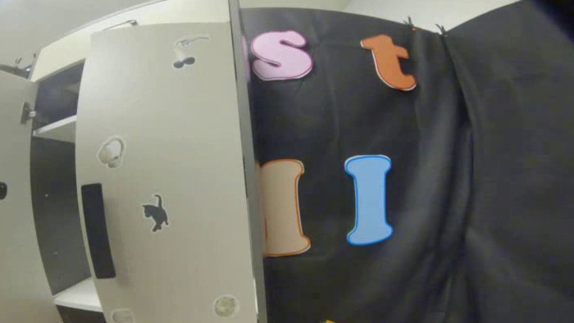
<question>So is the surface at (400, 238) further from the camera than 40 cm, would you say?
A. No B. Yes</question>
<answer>B. Yes</answer>
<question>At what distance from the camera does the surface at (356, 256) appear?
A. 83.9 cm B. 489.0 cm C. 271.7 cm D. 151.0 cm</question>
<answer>A. 83.9 cm</answer>
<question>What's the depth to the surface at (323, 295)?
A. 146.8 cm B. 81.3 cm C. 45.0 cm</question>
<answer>B. 81.3 cm</answer>
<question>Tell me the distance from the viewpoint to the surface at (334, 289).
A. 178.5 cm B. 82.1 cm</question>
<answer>B. 82.1 cm</answer>
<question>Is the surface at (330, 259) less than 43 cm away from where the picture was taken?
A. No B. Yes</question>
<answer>A. No</answer>
